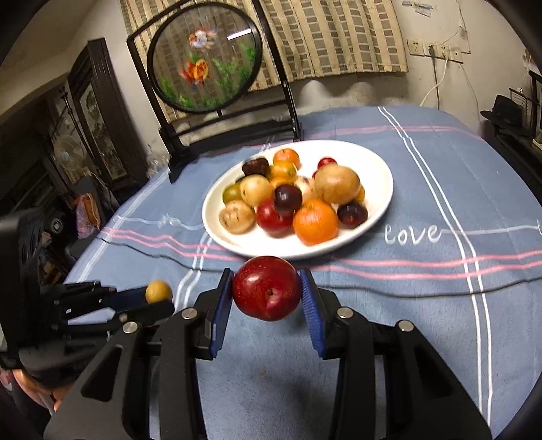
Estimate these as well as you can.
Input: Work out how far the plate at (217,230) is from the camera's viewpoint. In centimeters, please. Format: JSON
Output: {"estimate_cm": 24.6}
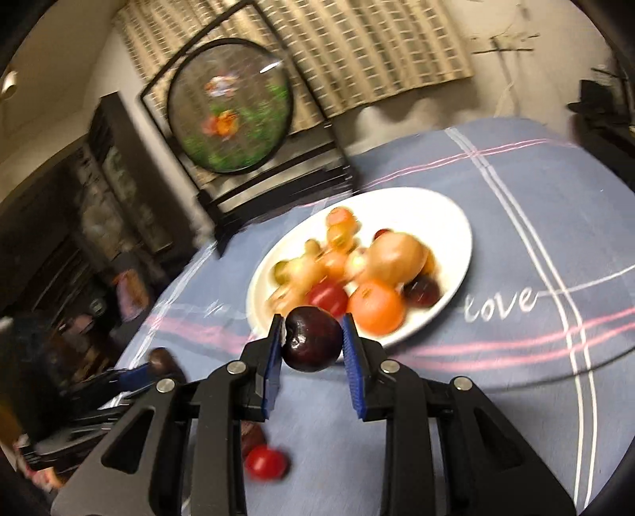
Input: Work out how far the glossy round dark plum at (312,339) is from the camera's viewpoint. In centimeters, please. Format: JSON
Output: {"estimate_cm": 10.4}
